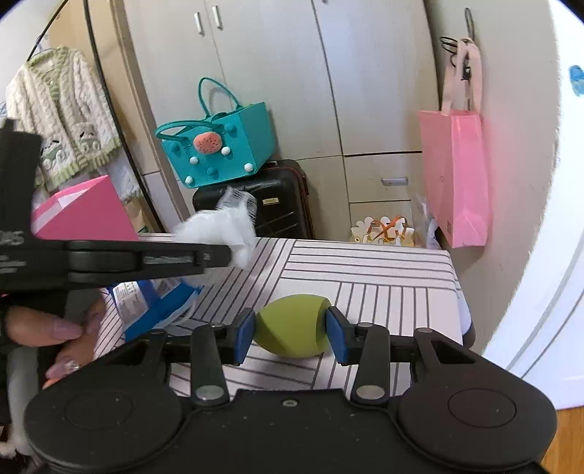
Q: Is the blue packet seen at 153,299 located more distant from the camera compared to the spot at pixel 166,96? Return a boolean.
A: False
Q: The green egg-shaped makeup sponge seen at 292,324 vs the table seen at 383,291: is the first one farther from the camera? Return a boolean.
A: False
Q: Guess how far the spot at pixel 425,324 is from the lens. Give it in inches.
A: The depth is 6.7 in.
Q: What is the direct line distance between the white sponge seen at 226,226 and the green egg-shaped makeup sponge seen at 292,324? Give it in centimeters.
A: That's roughly 11.5 cm.
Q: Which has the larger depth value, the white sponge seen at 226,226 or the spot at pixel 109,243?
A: The white sponge seen at 226,226 is farther.
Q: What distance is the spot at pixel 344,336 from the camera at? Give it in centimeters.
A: That's 10.1 cm.
